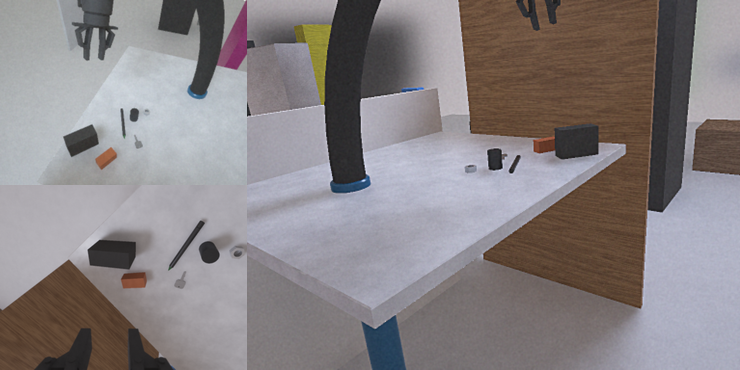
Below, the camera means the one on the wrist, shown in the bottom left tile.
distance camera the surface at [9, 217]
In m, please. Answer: I'd say 1.336 meters.
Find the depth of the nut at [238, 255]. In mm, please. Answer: I'd say 370 millimeters.
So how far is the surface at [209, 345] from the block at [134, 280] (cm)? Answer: I get 35.9 centimeters.
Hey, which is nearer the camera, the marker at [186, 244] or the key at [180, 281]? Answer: The marker is the nearer one.
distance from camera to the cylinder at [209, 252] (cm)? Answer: The depth is 34.7 centimeters.
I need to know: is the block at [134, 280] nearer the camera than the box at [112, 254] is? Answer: no
